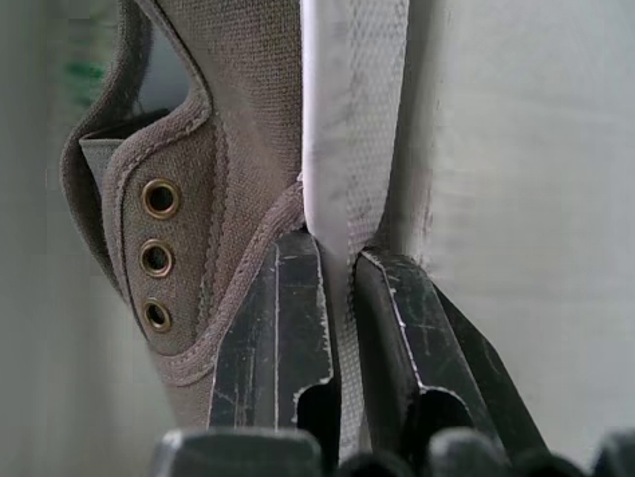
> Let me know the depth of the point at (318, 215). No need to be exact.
approximately 0.09 metres
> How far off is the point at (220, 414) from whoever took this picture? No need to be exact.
approximately 0.06 metres
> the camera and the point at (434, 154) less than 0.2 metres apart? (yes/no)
yes
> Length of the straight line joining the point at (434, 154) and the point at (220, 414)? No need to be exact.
approximately 0.06 metres
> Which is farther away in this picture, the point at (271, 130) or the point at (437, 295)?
the point at (271, 130)
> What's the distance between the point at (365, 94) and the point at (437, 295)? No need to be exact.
approximately 0.03 metres
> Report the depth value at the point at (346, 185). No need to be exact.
approximately 0.09 metres
